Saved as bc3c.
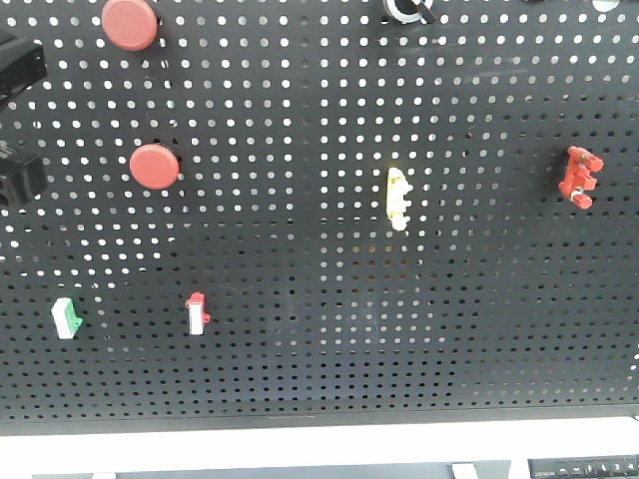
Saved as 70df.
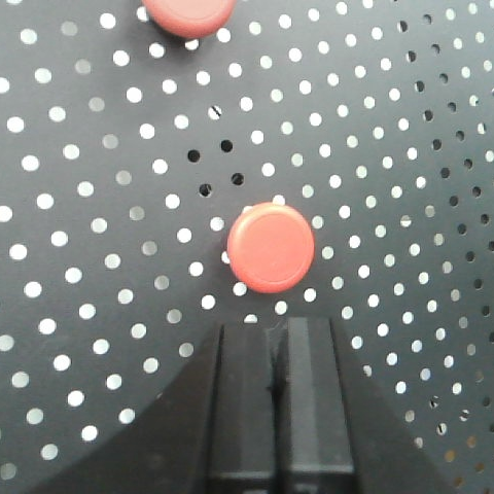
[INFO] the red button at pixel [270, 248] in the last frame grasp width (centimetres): 4
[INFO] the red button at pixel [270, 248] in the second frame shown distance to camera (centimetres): 22
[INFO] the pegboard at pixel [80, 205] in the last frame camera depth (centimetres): 22
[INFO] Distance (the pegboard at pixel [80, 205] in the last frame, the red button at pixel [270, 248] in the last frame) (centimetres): 8
